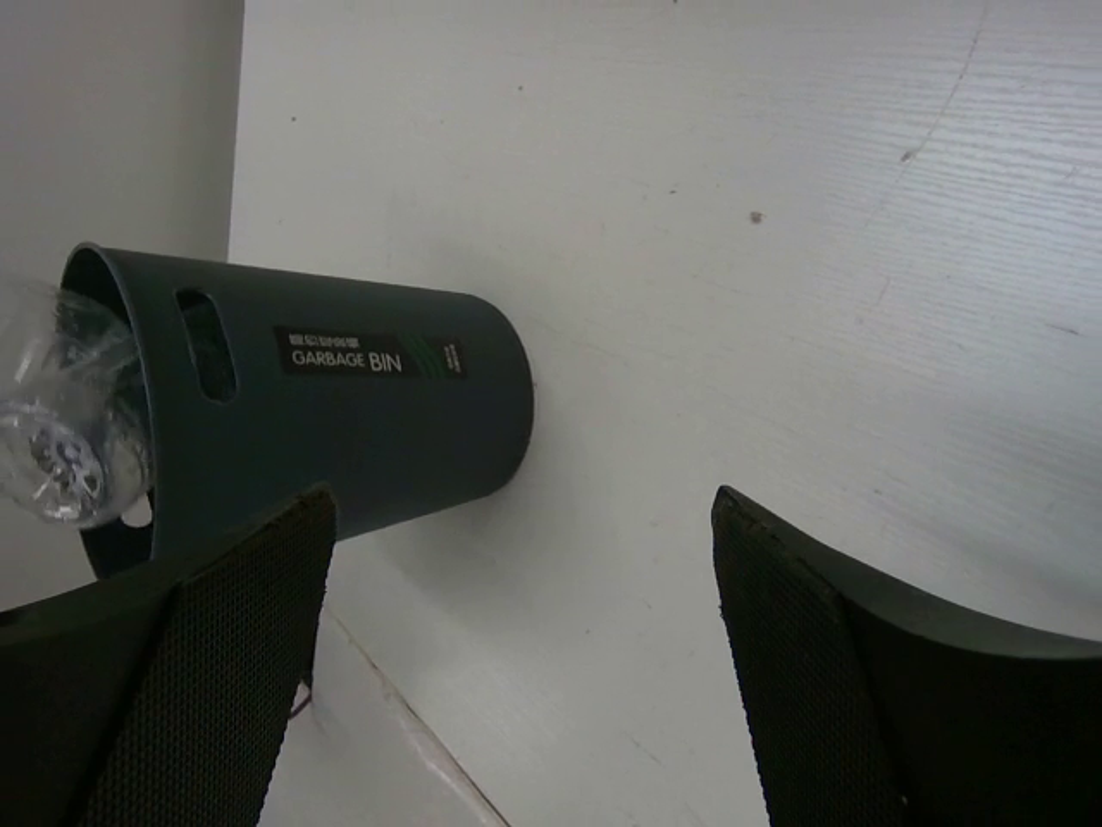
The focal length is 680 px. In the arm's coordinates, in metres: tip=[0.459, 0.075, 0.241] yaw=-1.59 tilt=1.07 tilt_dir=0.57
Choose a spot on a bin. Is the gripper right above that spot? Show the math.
Bin: at (346, 416)
Going straight down, the gripper lands at: (884, 438)
Error right in the picture ≈ -0.194 m
Error up in the picture ≈ 0.007 m
Picture right, in the arm's axes = (cos(yaw), sin(yaw)) = (cos(-1.59), sin(-1.59)) = (-0.019, -1.000)
Picture up, in the arm's axes = (-sin(yaw), cos(yaw)) = (1.000, -0.019)
Move = error right × picture right + error up × picture up = -0.194 × (-0.019, -1.000) + 0.007 × (1.000, -0.019) = (0.011, 0.194) m
New position = tip + move = (0.459, 0.075) + (0.011, 0.194) = (0.470, 0.269) m
Length of the move = √(0.011² + 0.194²) = 0.194 m
Lined up (within 0.02 m)? 0.194 ≥ 0.02, so no
